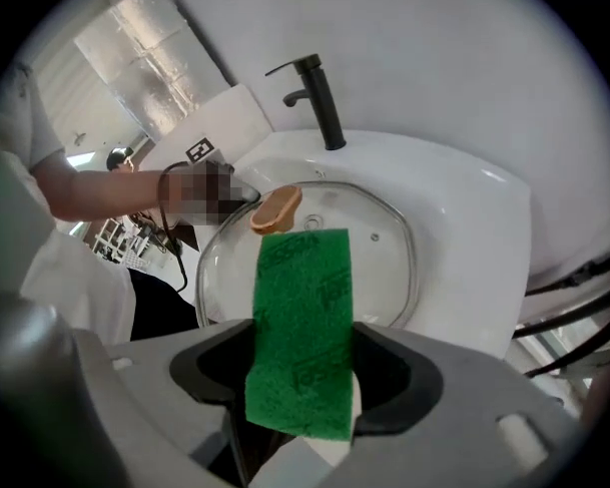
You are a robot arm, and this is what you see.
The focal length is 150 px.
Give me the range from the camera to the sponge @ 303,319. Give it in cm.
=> about 9.6 centimetres
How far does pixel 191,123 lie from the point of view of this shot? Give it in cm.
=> about 37.3 centimetres
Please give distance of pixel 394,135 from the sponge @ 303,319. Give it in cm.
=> about 32.3 centimetres
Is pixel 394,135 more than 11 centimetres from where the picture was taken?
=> yep
